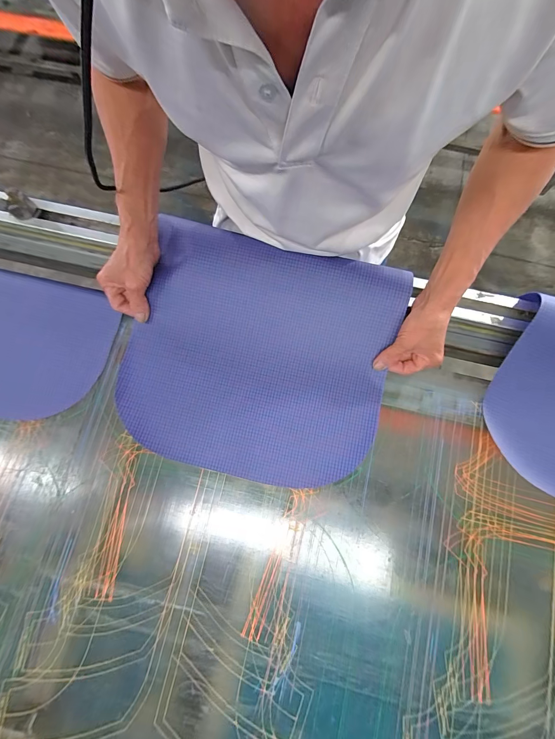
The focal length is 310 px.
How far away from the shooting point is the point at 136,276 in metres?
0.414

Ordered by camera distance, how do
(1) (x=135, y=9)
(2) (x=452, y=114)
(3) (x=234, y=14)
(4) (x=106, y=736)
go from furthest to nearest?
(4) (x=106, y=736) > (2) (x=452, y=114) > (1) (x=135, y=9) > (3) (x=234, y=14)

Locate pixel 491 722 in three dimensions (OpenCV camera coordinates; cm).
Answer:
(25.4, 41.9, 36.5)

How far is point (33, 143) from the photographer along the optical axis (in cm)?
127.7

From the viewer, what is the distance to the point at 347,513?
0.418m

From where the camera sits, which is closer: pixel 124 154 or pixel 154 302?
pixel 124 154

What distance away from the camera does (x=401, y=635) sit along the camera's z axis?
0.385 meters

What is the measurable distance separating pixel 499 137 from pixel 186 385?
47.4 centimetres

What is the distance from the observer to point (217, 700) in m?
0.371

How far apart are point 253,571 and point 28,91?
1.966 meters

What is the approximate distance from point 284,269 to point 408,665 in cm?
53.4

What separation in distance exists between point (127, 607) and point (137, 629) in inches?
1.10

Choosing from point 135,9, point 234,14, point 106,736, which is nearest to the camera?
point 234,14

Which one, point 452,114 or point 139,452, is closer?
point 452,114

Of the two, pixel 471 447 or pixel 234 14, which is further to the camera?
pixel 471 447

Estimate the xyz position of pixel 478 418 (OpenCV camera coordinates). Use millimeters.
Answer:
(289, 71, 443)

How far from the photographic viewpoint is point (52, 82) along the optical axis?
1.295 metres

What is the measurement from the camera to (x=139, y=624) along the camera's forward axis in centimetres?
38.9

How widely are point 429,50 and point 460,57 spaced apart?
0.024 metres

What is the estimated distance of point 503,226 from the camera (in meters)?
0.351

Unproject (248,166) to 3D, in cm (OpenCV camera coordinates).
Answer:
(-2.7, -18.6, 28.3)

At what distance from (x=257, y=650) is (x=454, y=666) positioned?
0.242 metres

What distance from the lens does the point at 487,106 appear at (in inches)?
8.76
